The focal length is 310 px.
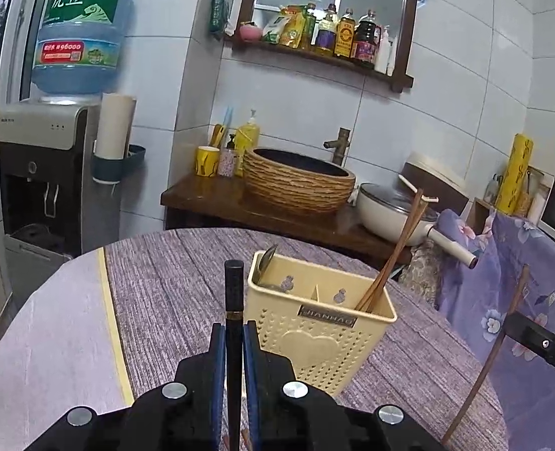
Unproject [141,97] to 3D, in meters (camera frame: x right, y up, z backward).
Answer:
(-0.403, 0.404, -0.825)

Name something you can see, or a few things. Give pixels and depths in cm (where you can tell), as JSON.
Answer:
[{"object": "black chopstick", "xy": [233, 296], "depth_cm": 10.8}, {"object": "cream perforated utensil caddy", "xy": [320, 334], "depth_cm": 26.9}, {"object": "water dispenser", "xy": [47, 180]}, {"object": "spoon", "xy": [266, 260], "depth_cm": 30.8}, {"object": "flowered purple cloth", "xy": [534, 316]}, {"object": "round purple-clothed table", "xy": [161, 296], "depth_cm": 43.3}]

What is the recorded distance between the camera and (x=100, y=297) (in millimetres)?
383

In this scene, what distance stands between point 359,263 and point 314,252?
11.5cm

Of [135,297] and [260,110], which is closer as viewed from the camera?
[135,297]

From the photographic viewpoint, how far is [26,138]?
58.1 centimetres

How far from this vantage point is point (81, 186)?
0.677 meters

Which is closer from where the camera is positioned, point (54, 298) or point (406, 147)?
point (54, 298)

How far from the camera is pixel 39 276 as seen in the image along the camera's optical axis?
72.1cm

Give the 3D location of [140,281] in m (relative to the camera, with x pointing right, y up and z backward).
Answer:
(-0.214, -0.087, -0.445)

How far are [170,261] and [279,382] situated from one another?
19.18 inches

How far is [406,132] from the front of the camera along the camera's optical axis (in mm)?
1218

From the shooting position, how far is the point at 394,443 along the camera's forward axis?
0.054m

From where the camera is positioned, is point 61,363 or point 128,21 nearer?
point 61,363

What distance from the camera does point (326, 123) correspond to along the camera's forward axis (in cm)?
122.3

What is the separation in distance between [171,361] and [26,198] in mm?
736

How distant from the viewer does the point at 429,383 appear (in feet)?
1.296

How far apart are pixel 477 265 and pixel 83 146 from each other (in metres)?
1.213
